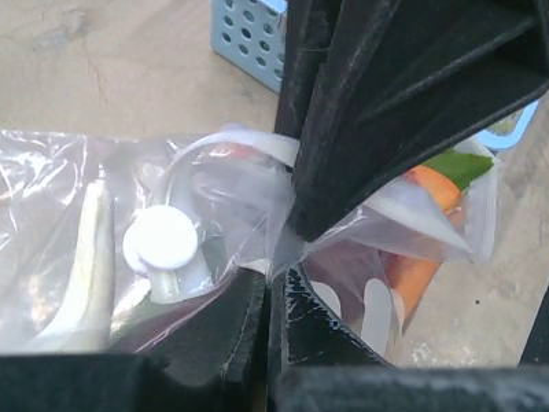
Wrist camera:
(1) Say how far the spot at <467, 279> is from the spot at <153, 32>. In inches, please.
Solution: That's roughly 10.6 in.
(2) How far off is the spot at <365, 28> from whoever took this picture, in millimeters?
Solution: 109 mm, roughly.
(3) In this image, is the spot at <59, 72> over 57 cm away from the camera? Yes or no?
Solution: No
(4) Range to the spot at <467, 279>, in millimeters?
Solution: Close to 327 mm.
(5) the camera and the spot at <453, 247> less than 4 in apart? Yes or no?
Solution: No
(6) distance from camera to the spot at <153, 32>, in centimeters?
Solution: It's about 37.3 cm away.
